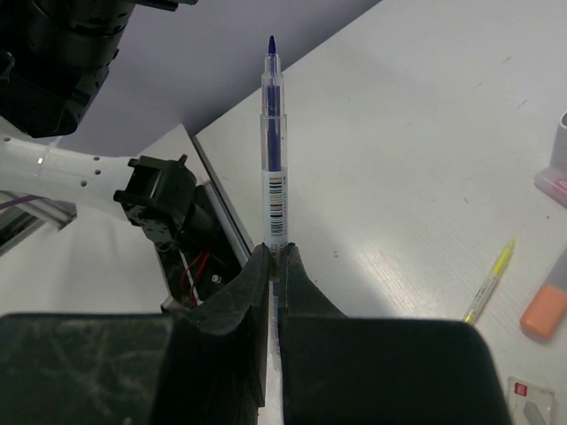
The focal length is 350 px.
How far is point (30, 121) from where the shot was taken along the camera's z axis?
266 millimetres

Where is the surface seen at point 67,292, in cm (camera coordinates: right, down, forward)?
(-37.4, 13.8, 57.6)

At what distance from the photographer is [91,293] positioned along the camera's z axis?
55.2 centimetres

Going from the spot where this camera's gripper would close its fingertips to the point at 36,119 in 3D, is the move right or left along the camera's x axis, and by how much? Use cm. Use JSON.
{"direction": "left", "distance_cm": 18.9}

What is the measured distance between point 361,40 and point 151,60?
0.372m

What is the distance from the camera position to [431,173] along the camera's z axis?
42.7 cm

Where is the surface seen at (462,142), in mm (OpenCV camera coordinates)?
(214, -85, 431)

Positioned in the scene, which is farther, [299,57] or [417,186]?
[299,57]

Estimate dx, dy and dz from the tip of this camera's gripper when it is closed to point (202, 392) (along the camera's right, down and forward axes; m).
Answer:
(-0.006, 0.006, -0.102)

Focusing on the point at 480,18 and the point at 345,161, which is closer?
the point at 345,161

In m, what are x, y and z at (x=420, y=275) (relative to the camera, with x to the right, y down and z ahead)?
(0.137, 0.070, 0.368)

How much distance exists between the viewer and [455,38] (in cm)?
52.8

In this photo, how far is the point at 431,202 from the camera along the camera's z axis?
1.333 ft

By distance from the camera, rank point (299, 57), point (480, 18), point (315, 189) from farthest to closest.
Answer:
point (299, 57)
point (480, 18)
point (315, 189)

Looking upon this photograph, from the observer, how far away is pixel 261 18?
0.635m

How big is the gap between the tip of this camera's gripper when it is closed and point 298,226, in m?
0.316

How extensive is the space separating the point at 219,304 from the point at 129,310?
48.6 cm

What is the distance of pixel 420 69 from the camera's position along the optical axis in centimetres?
52.5

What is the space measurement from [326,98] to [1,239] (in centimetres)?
75.7

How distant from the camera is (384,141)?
481mm

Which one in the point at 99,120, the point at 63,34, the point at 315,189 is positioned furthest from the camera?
the point at 99,120

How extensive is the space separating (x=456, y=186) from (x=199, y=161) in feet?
1.369

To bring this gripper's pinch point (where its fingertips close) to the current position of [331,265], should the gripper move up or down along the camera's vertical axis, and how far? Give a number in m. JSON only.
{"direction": "down", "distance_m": 0.047}

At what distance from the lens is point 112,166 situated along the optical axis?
39.9cm

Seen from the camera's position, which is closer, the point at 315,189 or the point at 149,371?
the point at 149,371

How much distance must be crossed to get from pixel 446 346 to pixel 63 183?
1.466 ft

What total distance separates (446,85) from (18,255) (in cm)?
84.5
